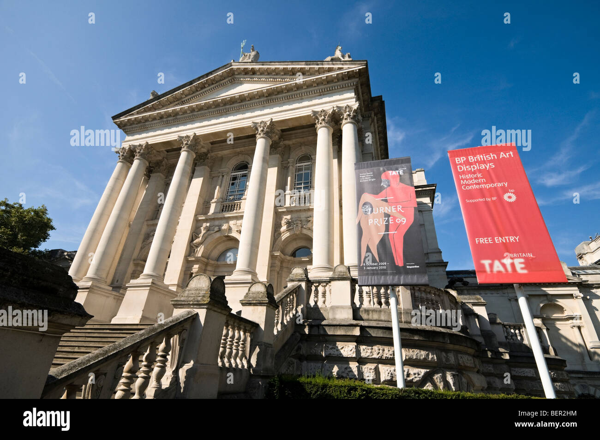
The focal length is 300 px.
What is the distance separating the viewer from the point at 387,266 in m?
7.12

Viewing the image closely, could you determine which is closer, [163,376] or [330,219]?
[163,376]

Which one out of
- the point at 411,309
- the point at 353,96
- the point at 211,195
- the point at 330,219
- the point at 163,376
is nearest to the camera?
the point at 163,376

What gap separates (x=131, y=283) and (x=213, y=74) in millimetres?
14476

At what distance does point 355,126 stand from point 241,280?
9930 millimetres

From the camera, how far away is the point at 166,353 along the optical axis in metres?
4.59

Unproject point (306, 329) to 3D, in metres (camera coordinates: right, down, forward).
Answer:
(0.19, 3.07, 8.36)

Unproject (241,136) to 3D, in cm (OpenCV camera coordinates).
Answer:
(-410, -583, 2091)

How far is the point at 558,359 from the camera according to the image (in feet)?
37.1

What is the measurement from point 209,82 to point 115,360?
20587 millimetres

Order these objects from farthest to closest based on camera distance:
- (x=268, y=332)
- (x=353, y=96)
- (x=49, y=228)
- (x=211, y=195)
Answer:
(x=49, y=228), (x=211, y=195), (x=353, y=96), (x=268, y=332)

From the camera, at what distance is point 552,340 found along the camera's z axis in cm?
2231

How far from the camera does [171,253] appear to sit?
1727 centimetres

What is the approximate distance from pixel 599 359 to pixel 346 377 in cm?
2412

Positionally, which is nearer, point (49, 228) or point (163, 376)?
point (163, 376)

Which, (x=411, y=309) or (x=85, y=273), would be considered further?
(x=85, y=273)

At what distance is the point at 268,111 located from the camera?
60.6ft

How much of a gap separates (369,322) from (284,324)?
2.41 m

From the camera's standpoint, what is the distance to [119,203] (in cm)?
1844

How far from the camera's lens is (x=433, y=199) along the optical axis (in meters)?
28.3

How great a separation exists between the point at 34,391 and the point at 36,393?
1.2 inches

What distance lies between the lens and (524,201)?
21.1 feet
